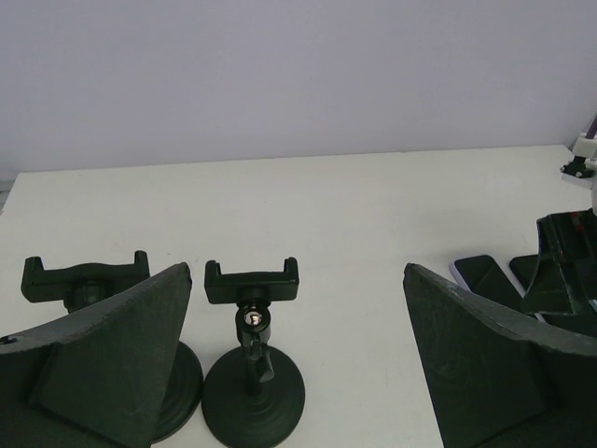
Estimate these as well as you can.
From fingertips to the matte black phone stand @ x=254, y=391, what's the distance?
28.6 cm from the fingertips.
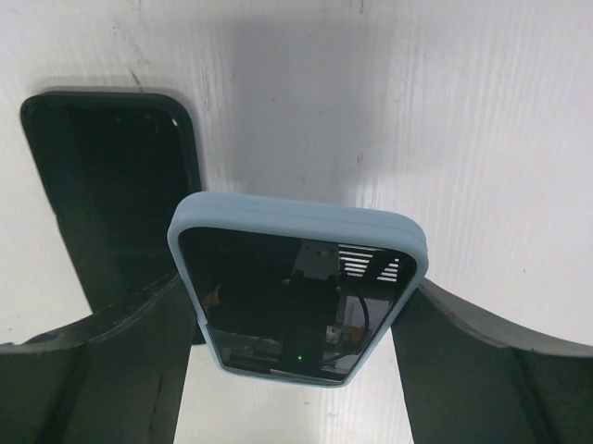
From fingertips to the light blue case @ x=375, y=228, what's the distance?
5.9 cm from the fingertips.
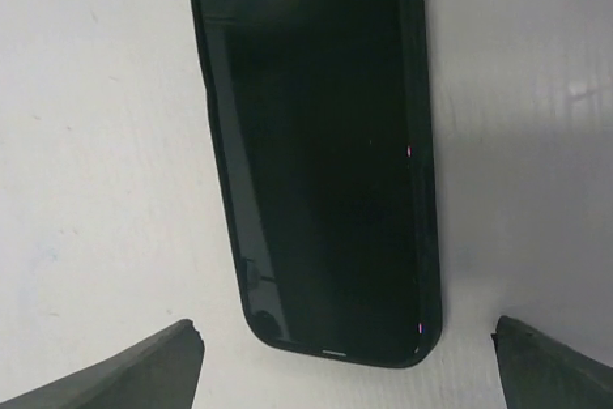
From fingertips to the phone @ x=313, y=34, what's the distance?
8.6 cm from the fingertips.
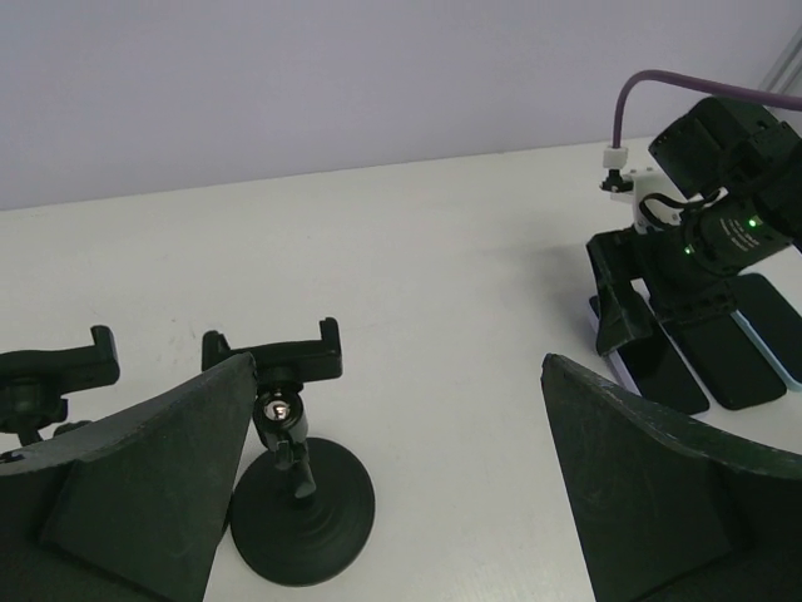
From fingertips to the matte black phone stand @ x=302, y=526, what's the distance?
27.6 cm from the fingertips.
